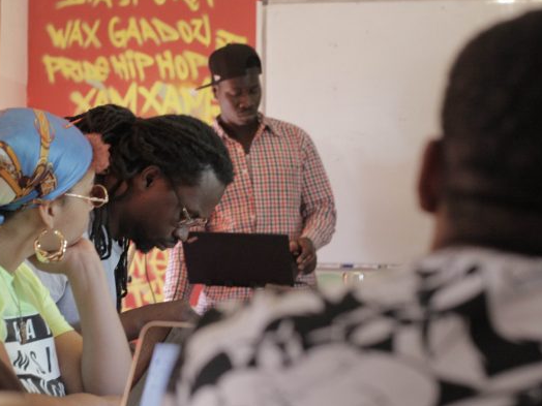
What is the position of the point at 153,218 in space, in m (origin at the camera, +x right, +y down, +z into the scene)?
(-0.27, 0.04, 2.41)

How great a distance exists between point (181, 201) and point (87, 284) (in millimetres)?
546

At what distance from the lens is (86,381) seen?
1965 millimetres

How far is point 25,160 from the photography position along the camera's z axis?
1.70m

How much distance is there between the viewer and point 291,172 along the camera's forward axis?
393cm

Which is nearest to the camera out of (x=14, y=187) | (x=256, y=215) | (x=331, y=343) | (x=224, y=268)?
(x=331, y=343)

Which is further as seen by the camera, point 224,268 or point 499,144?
point 224,268

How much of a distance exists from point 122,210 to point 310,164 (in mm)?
1642

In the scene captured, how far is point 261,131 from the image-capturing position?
396cm

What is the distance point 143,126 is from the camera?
97.7 inches

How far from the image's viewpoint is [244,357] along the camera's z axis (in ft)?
2.33

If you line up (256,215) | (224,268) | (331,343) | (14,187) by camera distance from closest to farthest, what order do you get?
1. (331,343)
2. (14,187)
3. (224,268)
4. (256,215)

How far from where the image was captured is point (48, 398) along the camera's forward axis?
162cm

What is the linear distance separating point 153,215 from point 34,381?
2.28ft

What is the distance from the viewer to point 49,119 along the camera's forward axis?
178cm

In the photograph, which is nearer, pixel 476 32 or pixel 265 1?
pixel 476 32

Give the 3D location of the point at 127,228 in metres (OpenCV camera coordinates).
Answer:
(-0.33, 0.06, 2.43)

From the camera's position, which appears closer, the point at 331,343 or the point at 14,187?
the point at 331,343

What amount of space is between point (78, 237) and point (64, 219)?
2.2 inches

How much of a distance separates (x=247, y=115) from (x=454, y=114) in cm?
314

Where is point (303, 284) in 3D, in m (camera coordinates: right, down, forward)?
(0.11, 0.28, 3.68)

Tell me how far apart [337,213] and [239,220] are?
0.60 meters

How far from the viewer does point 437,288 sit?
711mm
